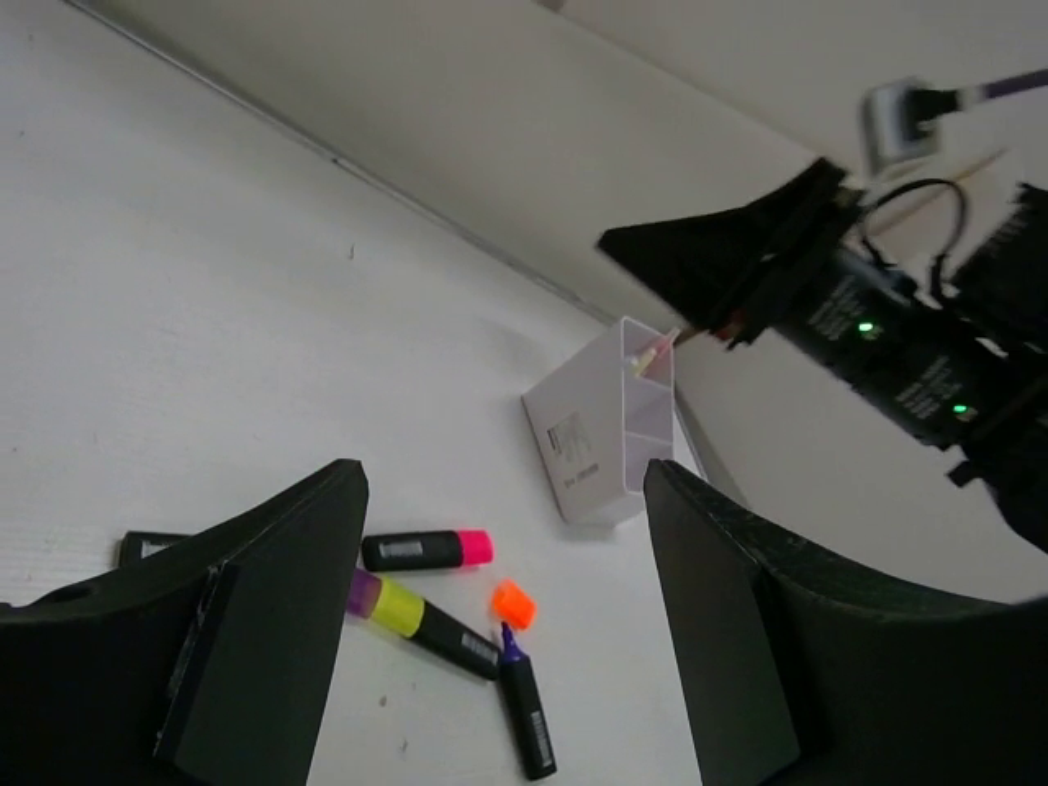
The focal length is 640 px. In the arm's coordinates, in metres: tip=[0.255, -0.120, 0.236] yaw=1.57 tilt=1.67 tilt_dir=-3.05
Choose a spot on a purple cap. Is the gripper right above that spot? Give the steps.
Purple cap: at (365, 585)
Going straight down, the gripper lands at: (121, 735)
Gap right in the image ~ 0.090 m
Gap up in the image ~ 0.101 m
Image right, in the arm's axes = (cos(yaw), sin(yaw)) = (cos(1.57), sin(1.57)) = (0.001, 1.000)
Image up, in the arm's axes = (-sin(yaw), cos(yaw)) = (-1.000, 0.001)
Move = gap right * image right + gap up * image up = 0.090 * (0.001, 1.000) + 0.101 * (-1.000, 0.001) = (-0.101, 0.090) m
New position = tip + move = (0.255, -0.120) + (-0.101, 0.090) = (0.154, -0.030) m
Length of the move = sqrt((-0.101)**2 + 0.090**2) = 0.135 m
Lined up (within 0.02 m)? 0.135 >= 0.02, so no
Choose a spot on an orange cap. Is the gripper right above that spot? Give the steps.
Orange cap: at (511, 605)
Going straight down, the gripper lands at: (121, 735)
Gap right in the image ~ 0.211 m
Gap up in the image ~ 0.138 m
Image right, in the arm's axes = (cos(yaw), sin(yaw)) = (cos(1.57), sin(1.57)) = (0.001, 1.000)
Image up, in the arm's axes = (-sin(yaw), cos(yaw)) = (-1.000, 0.001)
Move = gap right * image right + gap up * image up = 0.211 * (0.001, 1.000) + 0.138 * (-1.000, 0.001) = (-0.138, 0.211) m
New position = tip + move = (0.255, -0.120) + (-0.138, 0.211) = (0.117, 0.091) m
Length of the move = sqrt((-0.138)**2 + 0.211**2) = 0.252 m
Lined up (within 0.02 m)? 0.252 >= 0.02, so no
